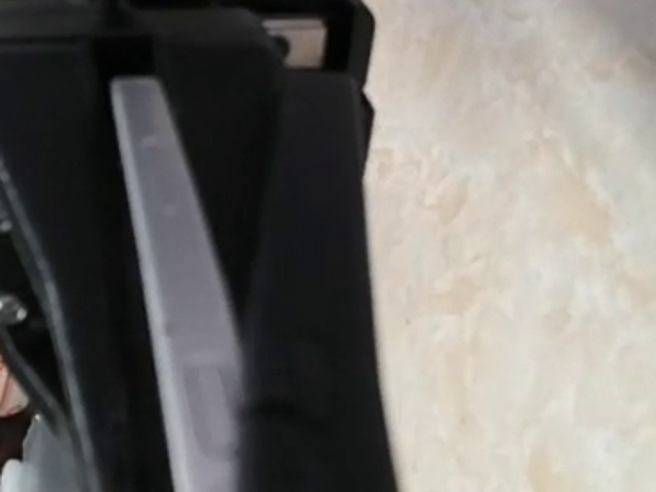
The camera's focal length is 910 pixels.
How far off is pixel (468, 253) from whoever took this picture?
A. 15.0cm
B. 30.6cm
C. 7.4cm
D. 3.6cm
B.
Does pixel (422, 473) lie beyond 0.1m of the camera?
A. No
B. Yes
B.
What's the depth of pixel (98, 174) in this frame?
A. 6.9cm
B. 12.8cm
B.
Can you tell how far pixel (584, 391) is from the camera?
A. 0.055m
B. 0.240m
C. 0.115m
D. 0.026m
B.
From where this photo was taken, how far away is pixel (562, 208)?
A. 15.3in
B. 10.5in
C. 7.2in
B.
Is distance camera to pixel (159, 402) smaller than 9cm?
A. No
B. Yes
A.
